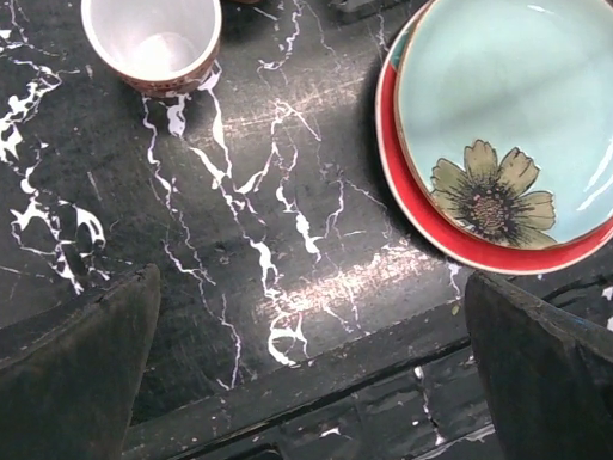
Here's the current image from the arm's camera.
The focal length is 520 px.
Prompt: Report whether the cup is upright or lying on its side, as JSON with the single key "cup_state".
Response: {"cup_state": "upright"}

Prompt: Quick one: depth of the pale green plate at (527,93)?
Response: 36.7 cm

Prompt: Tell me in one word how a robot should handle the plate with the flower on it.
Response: Gently

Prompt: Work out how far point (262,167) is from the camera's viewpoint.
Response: 35.8 cm

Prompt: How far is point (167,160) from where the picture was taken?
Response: 34.7 cm

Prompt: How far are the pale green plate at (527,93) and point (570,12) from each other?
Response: 6.9 cm

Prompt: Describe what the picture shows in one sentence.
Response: A gripper's two dark fingers reach over a black, white-veined marble-patterned surface that holds a cup with a white interior and a stack of plates, the top one pale blue-green with a flower design.

